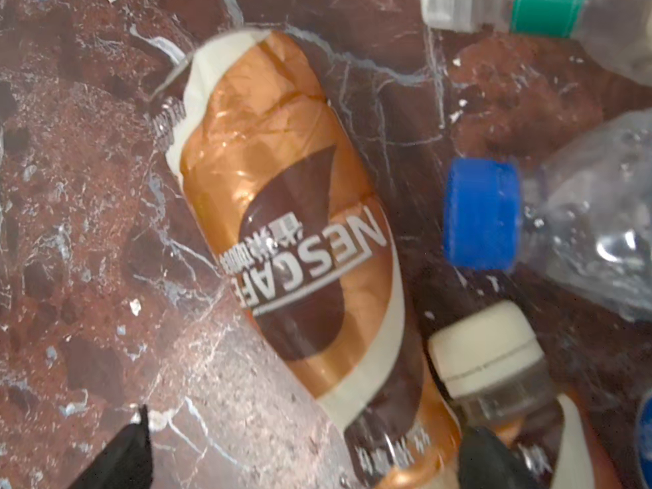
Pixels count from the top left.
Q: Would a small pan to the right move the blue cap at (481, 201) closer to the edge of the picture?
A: no
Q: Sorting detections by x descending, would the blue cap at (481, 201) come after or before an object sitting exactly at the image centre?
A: before
